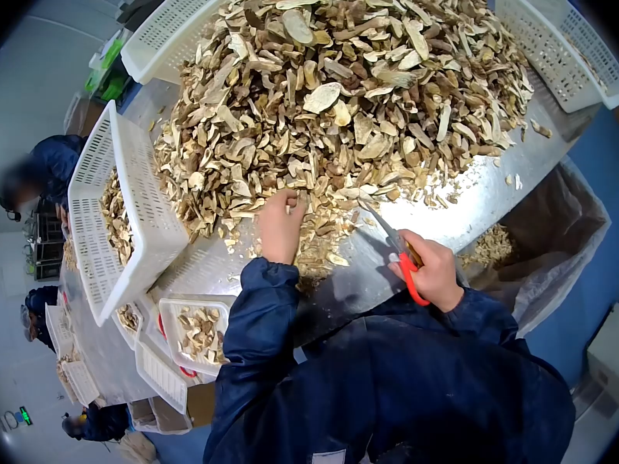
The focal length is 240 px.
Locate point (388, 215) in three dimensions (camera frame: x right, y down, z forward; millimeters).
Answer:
(140, -31, 407)

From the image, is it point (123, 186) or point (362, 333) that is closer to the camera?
point (362, 333)

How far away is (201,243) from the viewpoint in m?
0.53

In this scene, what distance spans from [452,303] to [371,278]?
0.502 feet

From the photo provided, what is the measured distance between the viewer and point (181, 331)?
55.2cm

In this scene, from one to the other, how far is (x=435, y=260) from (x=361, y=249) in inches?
5.64

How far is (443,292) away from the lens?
0.30 meters

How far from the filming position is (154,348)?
61.7 cm

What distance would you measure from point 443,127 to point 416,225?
0.18m

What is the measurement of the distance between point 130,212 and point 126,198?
0.114ft

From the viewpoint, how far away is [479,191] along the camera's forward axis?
351 mm

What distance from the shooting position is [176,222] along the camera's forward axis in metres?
0.52

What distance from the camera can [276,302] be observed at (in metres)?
0.35

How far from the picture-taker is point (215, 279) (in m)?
0.51

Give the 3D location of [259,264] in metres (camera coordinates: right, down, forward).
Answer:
(-0.075, 0.049, 0.351)

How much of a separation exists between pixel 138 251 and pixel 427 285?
1.554 ft

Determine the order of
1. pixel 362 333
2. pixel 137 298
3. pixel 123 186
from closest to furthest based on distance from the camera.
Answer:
pixel 362 333 < pixel 123 186 < pixel 137 298

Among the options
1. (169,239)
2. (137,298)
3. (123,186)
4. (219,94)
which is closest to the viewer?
(219,94)

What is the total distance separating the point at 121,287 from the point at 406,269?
528mm

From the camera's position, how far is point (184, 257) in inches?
21.47

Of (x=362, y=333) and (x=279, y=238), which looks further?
(x=279, y=238)

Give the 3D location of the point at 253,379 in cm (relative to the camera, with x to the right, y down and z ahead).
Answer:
(-8.1, 21.3, 29.0)
